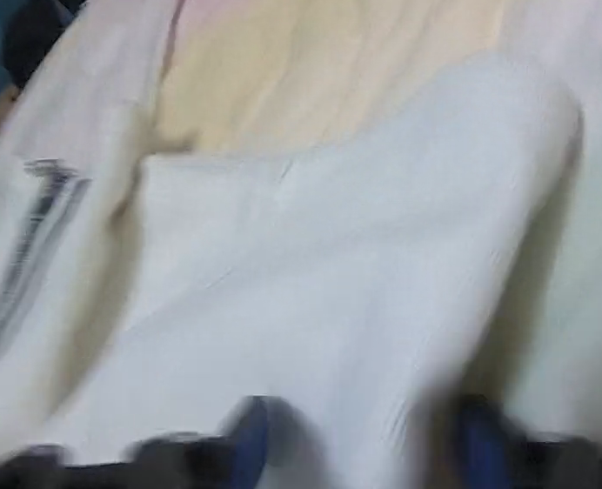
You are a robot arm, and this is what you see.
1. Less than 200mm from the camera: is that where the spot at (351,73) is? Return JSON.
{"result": false}
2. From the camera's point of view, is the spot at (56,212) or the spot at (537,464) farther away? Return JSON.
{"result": "spot at (56,212)"}
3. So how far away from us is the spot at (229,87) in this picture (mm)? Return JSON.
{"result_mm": 308}
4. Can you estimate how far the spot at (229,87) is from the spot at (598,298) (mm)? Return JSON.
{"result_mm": 217}
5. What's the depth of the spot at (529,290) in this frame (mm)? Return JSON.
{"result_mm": 151}
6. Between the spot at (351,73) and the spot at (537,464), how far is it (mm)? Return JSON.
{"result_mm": 187}
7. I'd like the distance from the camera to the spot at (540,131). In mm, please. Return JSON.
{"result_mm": 157}
